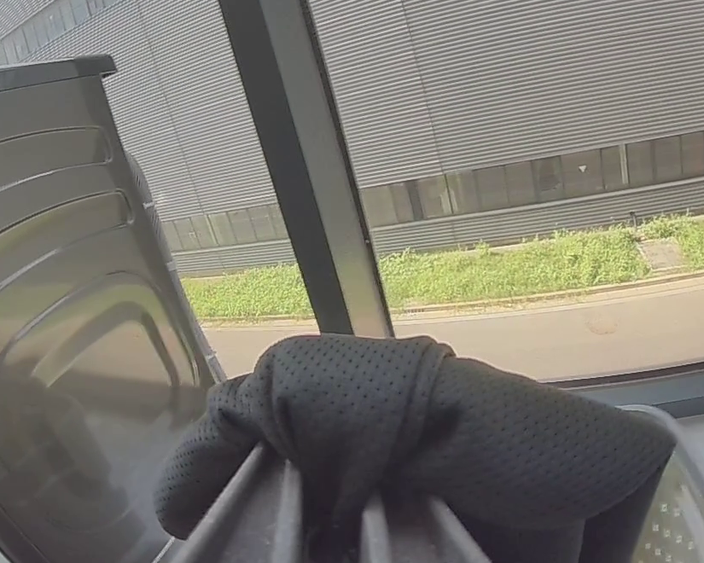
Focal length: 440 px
how far away is the point at (619, 351) from the camera in this shot
Report lengths in cm. Digits only. 82.1
Does the point at (251, 489) lie farther from the camera than the point at (86, 234)? Write 1 for yes and 0 for no. 0
Please give distance of the point at (29, 104) from the point at (96, 398). Report lengths in cm. Digits only. 33.9
The point at (96, 398) is how far from the camera (cm)? Digits only. 46.3
Find the distance between the point at (85, 351) and the camera. Report lengths in cm. Digits only. 45.3
How far does the camera sit from the point at (29, 104) (cm)? Digits only. 37.7
What's the camera depth reading for the point at (55, 229) (cm)? Digits only. 41.8
Length of the straight line joining the point at (55, 229) and the point at (85, 351) (cm)? Digits only. 14.1
